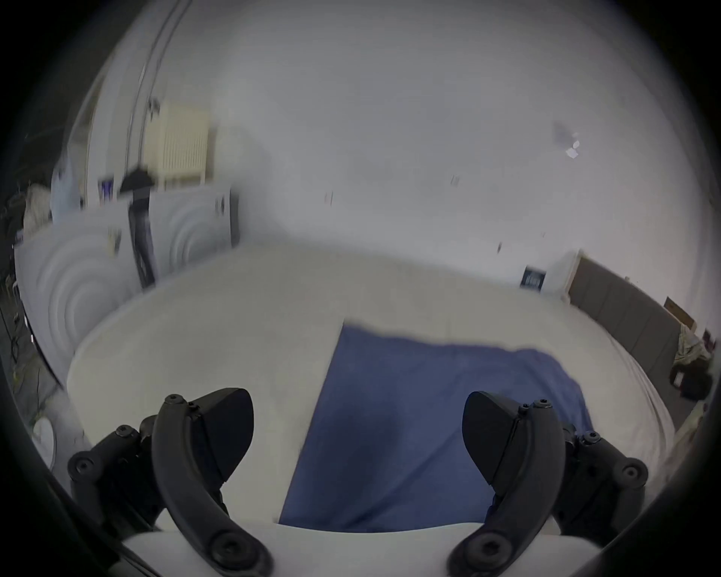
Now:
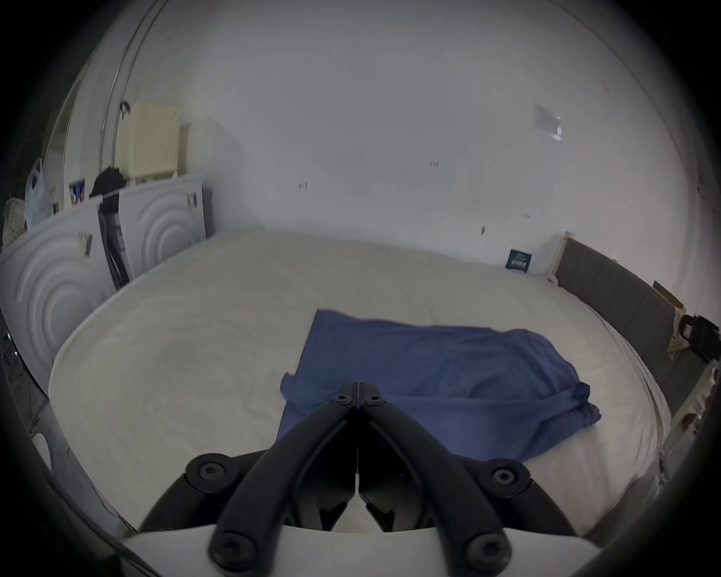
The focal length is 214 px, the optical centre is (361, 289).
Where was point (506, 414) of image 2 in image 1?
hidden
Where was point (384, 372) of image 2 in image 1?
[402, 385]
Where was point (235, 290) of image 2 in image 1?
[264, 301]
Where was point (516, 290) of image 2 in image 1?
[529, 309]
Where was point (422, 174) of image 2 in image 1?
[443, 192]
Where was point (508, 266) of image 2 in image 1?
[523, 284]
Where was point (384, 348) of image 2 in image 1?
[403, 363]
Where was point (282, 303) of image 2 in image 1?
[309, 316]
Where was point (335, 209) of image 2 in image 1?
[358, 223]
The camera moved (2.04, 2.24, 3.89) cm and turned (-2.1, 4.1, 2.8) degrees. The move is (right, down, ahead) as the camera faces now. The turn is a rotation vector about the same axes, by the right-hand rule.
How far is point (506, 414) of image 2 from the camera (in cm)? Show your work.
Same point in image 1: hidden, so can't triangulate
Depth ~ 28.1 cm
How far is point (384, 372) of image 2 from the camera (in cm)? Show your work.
Same point in image 1: (402, 385)
Lens distortion: too large to triangulate
Depth ~ 35.5 cm
